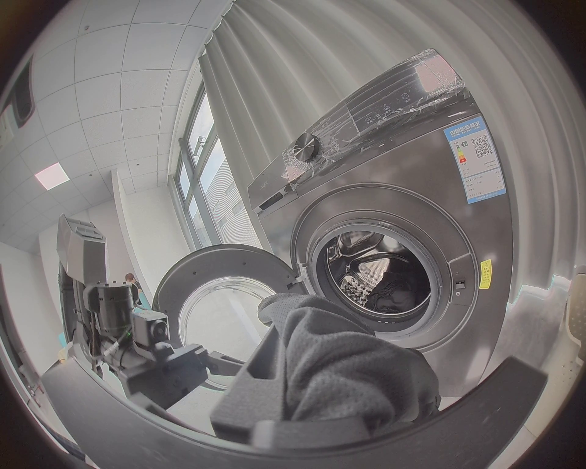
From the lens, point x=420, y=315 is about 28.5 cm away.
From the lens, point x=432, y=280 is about 22.3 cm away.
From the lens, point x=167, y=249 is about 291.2 cm away.
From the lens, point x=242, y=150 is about 101.4 cm away.
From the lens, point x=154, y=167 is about 244.1 cm away.
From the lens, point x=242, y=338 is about 37.3 cm away.
